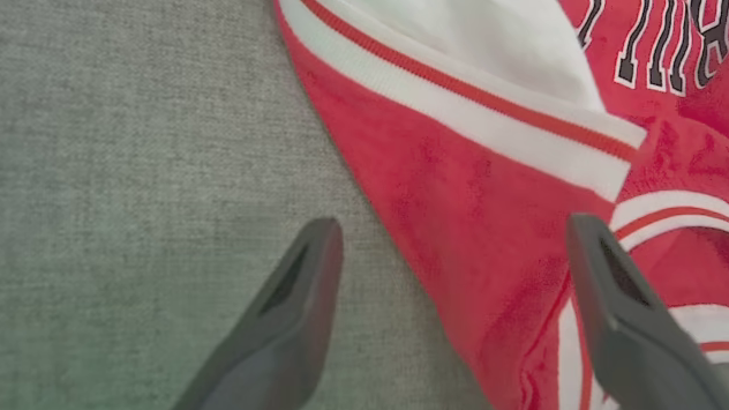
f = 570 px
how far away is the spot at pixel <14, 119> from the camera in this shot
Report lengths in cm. Approximately 13.2 cm.
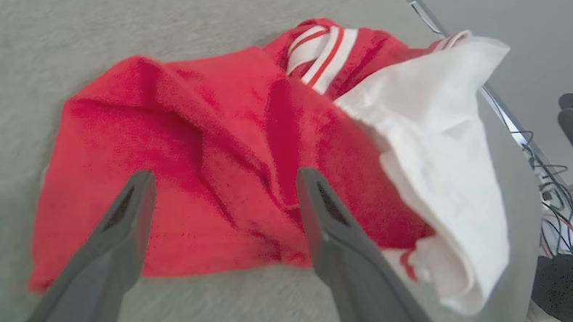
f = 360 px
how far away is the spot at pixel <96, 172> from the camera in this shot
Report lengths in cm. Approximately 15.2 cm.
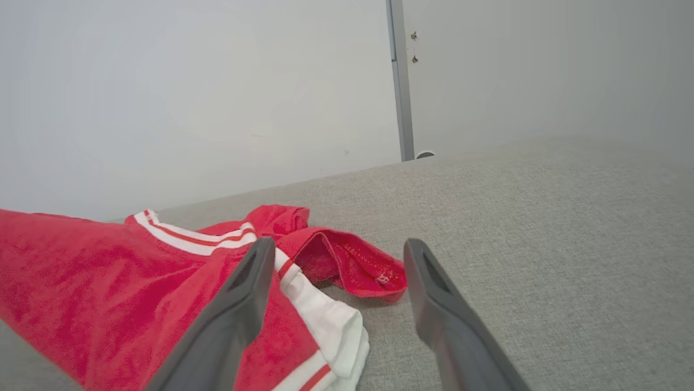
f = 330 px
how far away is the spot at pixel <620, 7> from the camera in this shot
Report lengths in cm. Approximately 53.7 cm.
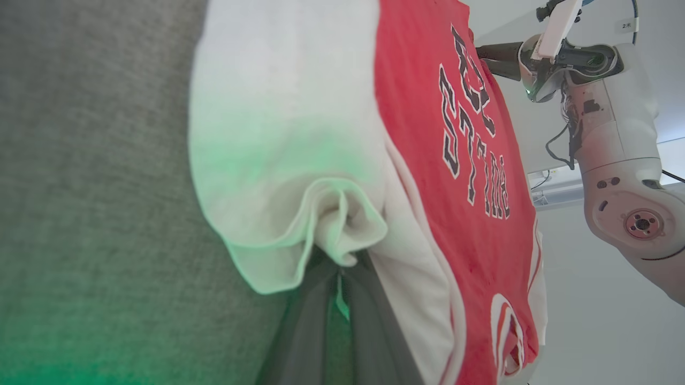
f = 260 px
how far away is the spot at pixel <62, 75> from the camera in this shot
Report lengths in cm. Approximately 4.2 cm.
